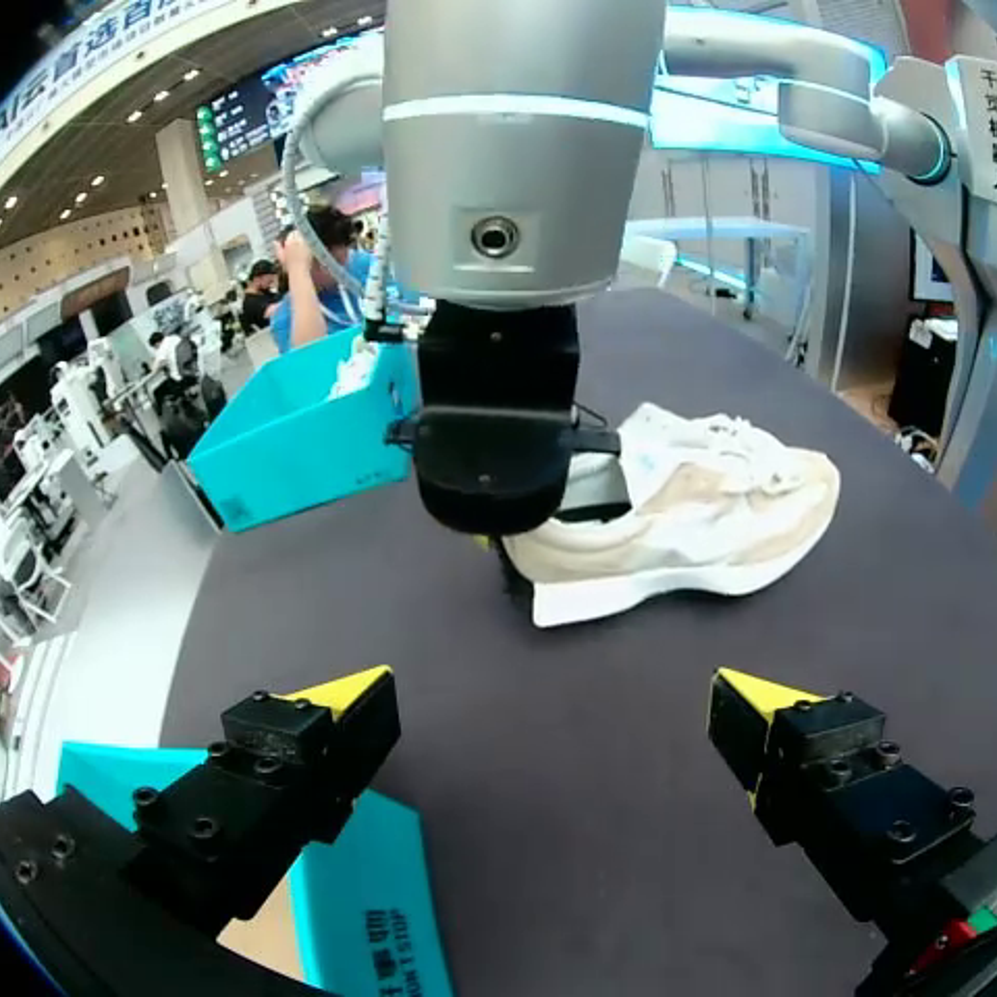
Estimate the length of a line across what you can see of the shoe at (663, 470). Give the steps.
Physical size ≈ 13.7 cm
Endpoints: (652, 405), (683, 589)
Apparent size = √((683 − 652)² + (589 − 405)²) = 187 px
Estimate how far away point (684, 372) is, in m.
0.664
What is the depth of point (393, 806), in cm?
22.3
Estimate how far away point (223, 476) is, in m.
0.470
